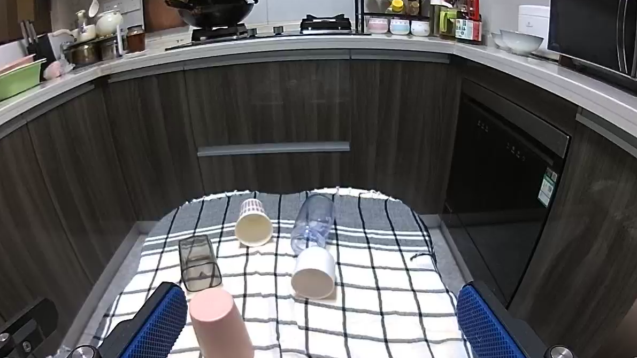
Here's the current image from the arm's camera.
distance from camera to the white cup at (312,280) (inches): 19
camera depth of the pink cup at (216,321) (inches): 14
